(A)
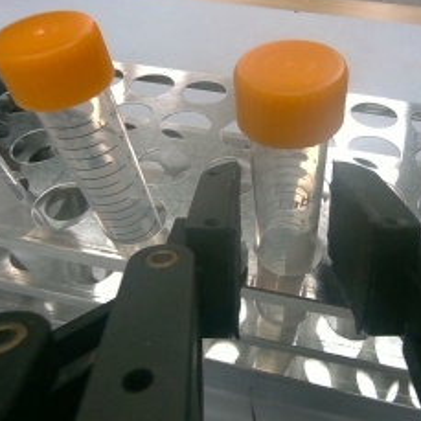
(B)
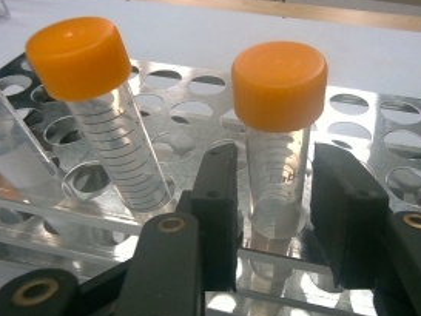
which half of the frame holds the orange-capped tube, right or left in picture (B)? Right
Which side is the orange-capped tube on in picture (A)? Right
